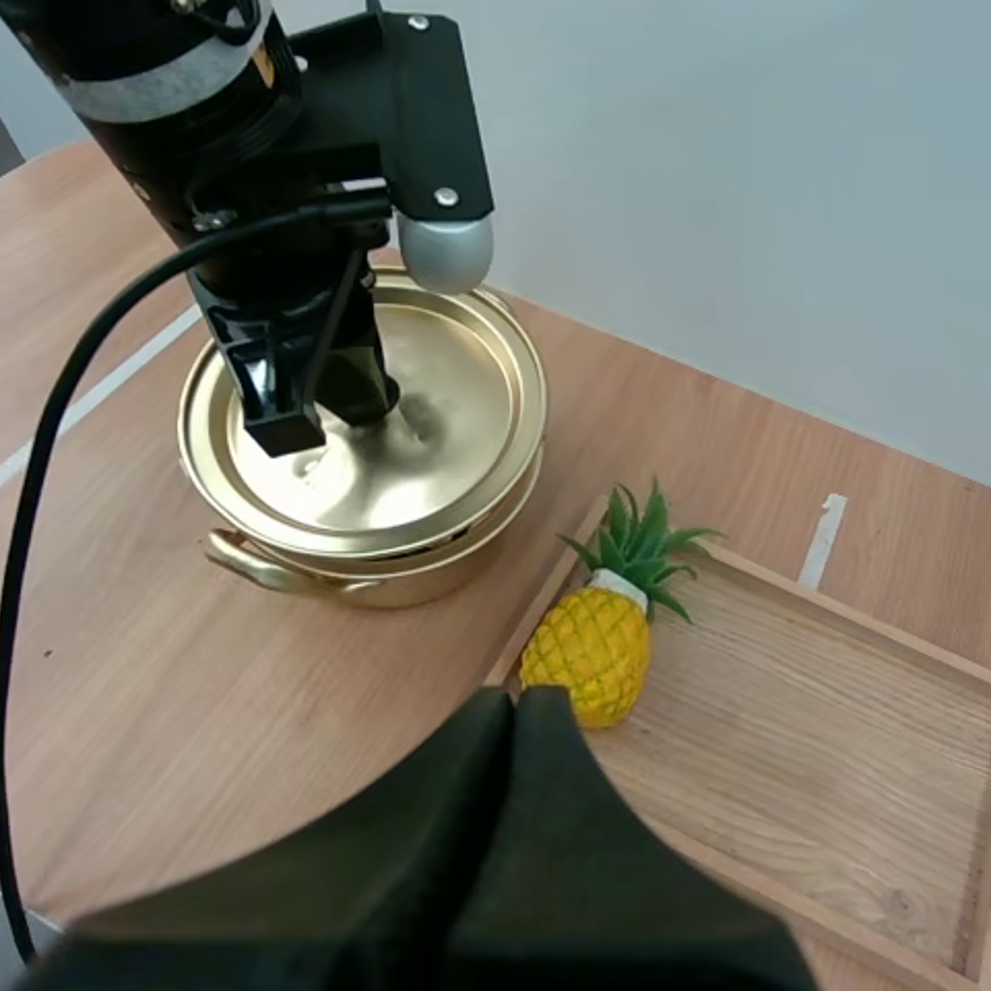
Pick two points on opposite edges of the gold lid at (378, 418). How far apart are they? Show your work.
Physical size ~ 17.1 cm
Edges: (204, 497), (534, 348)
Apparent size = sqrt((534 - 204)**2 + (497 - 348)**2) = 362 px
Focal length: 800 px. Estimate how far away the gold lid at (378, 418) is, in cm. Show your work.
Distance = focal length * physical size / apparent size = 800 * 17.1 / 362 = 37.8 cm
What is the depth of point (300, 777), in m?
0.378
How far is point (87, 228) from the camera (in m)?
0.582
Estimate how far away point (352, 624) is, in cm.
42.6
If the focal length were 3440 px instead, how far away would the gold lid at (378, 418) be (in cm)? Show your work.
Distance = focal length * physical size / apparent size = 3440 * 17.1 / 362 = 162.5 cm
